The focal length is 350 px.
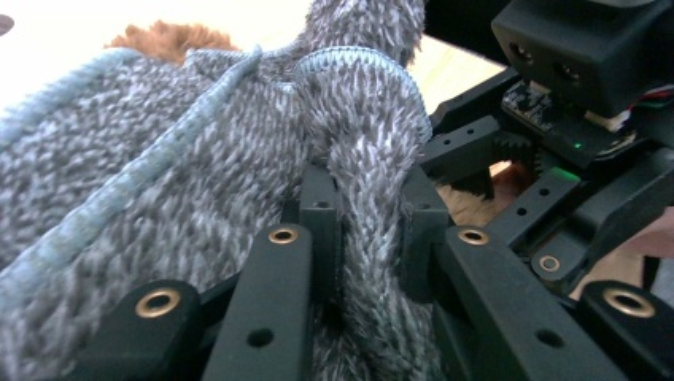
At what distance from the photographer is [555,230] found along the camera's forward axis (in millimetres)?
108

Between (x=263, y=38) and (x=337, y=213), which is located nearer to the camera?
(x=337, y=213)

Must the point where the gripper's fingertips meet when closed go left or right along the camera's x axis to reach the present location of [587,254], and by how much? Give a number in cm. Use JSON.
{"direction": "right", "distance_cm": 6.4}

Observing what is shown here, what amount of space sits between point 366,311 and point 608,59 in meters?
0.092

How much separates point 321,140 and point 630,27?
0.088 m

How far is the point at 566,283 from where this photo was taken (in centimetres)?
10.0

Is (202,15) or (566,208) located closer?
(566,208)

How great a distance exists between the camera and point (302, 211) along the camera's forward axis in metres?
0.084

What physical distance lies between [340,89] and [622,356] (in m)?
0.083

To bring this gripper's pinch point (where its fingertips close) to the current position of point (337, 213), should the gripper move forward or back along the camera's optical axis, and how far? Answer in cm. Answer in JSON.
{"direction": "back", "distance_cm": 2.6}

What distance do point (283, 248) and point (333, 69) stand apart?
2.21 inches

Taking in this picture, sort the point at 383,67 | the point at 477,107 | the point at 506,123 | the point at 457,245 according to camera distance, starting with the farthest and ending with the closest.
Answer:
the point at 477,107 > the point at 506,123 > the point at 383,67 > the point at 457,245

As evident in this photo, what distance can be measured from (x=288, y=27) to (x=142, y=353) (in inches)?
13.24

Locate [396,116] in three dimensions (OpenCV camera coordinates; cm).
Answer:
(1.7, -2.1, 9.9)

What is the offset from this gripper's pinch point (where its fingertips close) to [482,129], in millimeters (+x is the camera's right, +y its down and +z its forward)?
(52, -34, 33)

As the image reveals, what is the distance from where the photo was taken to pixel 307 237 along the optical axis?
77 mm

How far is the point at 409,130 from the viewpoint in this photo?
100 millimetres

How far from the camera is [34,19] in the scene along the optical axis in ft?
0.992

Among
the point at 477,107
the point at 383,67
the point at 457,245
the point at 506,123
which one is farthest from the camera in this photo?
the point at 477,107

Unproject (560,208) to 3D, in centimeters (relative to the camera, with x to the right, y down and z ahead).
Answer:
(7.2, 0.6, 11.1)

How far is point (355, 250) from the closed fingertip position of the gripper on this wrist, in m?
0.028

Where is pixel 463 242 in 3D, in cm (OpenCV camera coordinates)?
(2.7, 1.1, 7.5)

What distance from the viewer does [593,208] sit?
102 millimetres

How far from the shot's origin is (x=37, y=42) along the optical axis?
0.286 metres

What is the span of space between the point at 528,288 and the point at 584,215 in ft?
0.189

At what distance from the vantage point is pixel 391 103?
0.100 m

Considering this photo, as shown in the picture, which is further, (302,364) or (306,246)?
(306,246)
